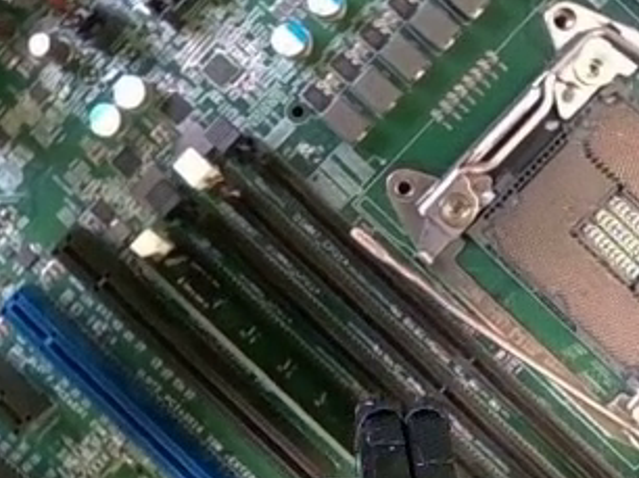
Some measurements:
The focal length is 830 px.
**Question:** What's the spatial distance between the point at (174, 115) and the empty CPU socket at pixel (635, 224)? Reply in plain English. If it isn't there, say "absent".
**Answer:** Looks like 0.117 m.

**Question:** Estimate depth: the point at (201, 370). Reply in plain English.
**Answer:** Looks like 0.204 m.

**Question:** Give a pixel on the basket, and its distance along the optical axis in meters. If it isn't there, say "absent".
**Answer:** absent

